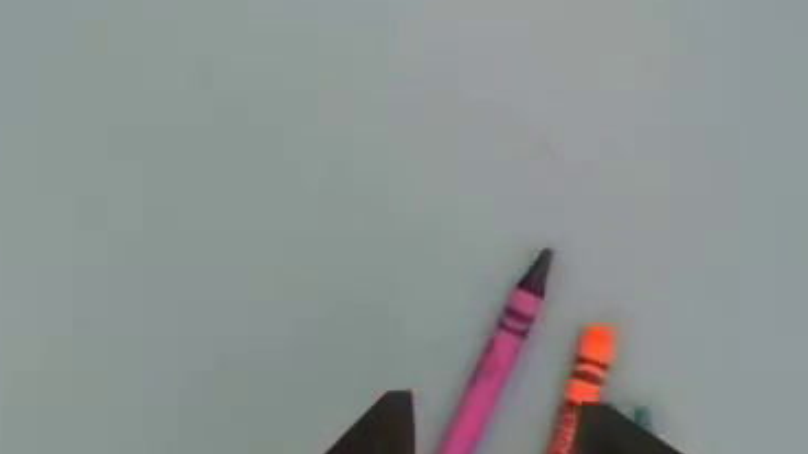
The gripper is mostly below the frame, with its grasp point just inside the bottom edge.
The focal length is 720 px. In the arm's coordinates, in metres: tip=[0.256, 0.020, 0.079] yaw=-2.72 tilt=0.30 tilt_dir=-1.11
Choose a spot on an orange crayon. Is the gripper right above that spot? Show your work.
Orange crayon: pixel (596, 341)
Spot straight below the gripper: (475, 361)
Gap right in the image ~ 0.032 m
Gap up in the image ~ 0.006 m
Image right, in the arm's axes = (cos(yaw), sin(yaw)) = (cos(-2.72), sin(-2.72)) = (-0.912, -0.409)
Image up, in the arm's axes = (-sin(yaw), cos(yaw)) = (0.409, -0.912)
Move = gap right * image right + gap up * image up = 0.032 * (-0.912, -0.409) + 0.006 * (0.409, -0.912) = (-0.027, -0.019) m
Target = tip + move = (0.256, 0.020) + (-0.027, -0.019) = (0.229, 0.001) m
Length of the move = sqrt((-0.027)**2 + (-0.019)**2) = 0.033 m
Lined up (within 0.02 m)? 0.033 >= 0.02, so no
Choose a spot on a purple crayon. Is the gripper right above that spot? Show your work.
Purple crayon: pixel (523, 301)
Spot straight below the gripper: (475, 361)
Gap right in the image ~ 0.013 m
Gap up in the image ~ 0.016 m
Image right, in the arm's axes = (cos(yaw), sin(yaw)) = (cos(-2.72), sin(-2.72)) = (-0.912, -0.409)
Image up, in the arm's axes = (-sin(yaw), cos(yaw)) = (0.409, -0.912)
Move = gap right * image right + gap up * image up = 0.013 * (-0.912, -0.409) + 0.016 * (0.409, -0.912) = (-0.005, -0.020) m
Target = tip + move = (0.256, 0.020) + (-0.005, -0.020) = (0.251, 0.000) m
Length of the move = sqrt((-0.005)**2 + (-0.020)**2) = 0.021 m
Lined up (within 0.02 m)? 0.021 >= 0.02, so no
